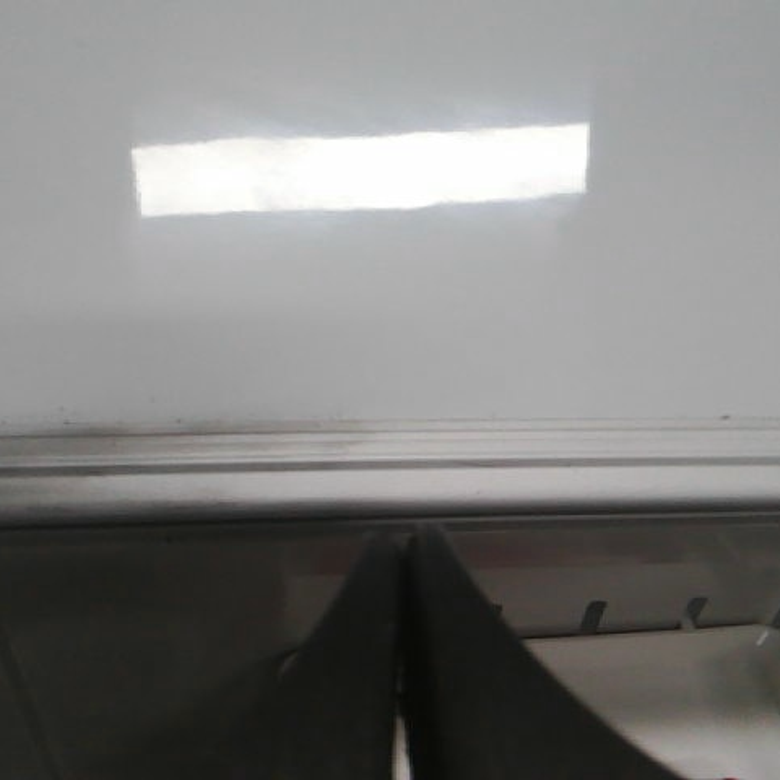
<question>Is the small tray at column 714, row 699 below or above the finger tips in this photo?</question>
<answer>below</answer>
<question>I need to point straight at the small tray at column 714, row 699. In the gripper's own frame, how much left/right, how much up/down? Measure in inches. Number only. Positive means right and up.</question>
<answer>(4.9, -6.5)</answer>
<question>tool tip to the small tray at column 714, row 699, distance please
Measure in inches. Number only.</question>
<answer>10.2</answer>
